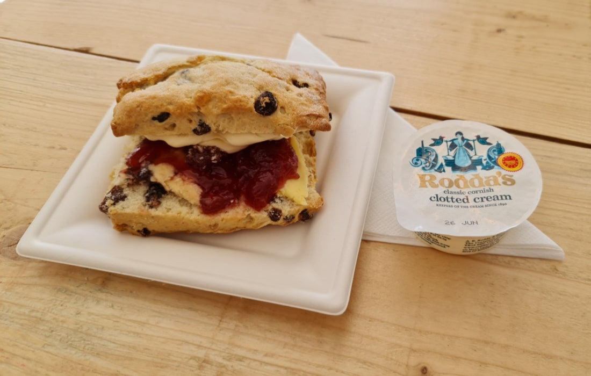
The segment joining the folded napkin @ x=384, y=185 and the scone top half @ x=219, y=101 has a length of nine centimetres.
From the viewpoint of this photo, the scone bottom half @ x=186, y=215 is twenty-nine centimetres away.
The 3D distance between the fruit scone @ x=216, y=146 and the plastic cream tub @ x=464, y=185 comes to eleven centimetres.
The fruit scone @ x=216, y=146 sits twenty-nine centimetres from the camera.
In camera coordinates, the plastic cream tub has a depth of twenty-eight centimetres.
